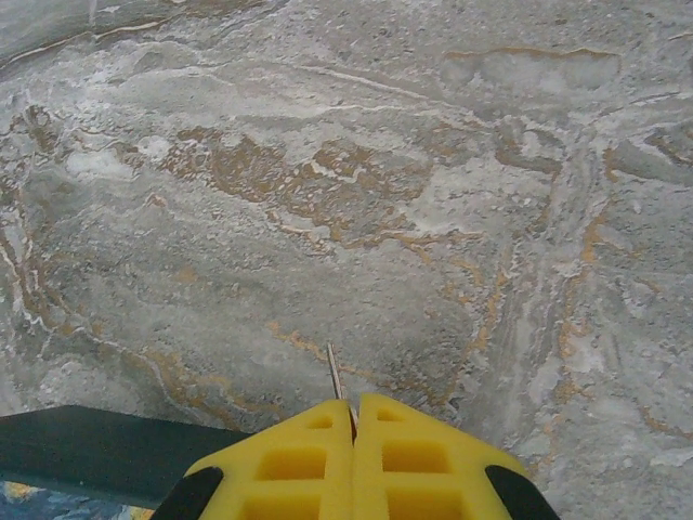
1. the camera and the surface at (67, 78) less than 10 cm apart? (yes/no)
No.
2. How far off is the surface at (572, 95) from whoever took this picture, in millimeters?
168 mm.
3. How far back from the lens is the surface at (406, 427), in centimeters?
7.6 cm.
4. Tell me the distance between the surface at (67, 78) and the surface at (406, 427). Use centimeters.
24.7 cm.
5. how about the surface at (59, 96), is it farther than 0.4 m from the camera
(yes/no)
No.
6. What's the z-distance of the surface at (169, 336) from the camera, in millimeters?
180 mm.
